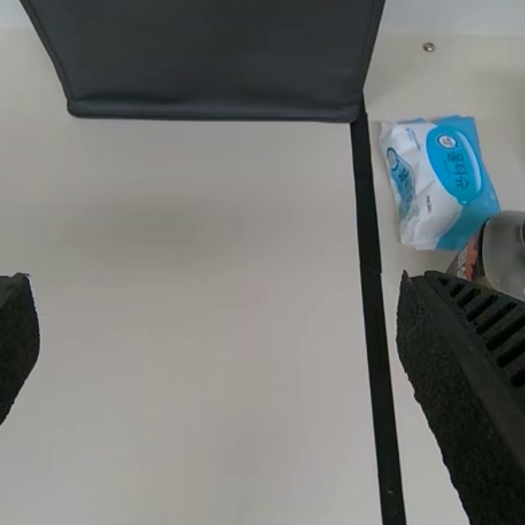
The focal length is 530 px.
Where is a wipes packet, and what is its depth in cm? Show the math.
Pixel: (443, 190)
Opposite edges: (394, 192), (486, 172)
Size in pixels = √((486 − 394)² + (192 − 172)²) = 94 px
Real size ≈ 8.1 cm
Depth = focal length × real size ÷ size in pixels = 530 × 8.1 ÷ 94 = 45.7 cm
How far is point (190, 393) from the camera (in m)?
0.423
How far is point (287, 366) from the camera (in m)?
0.433
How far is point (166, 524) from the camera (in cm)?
38.2
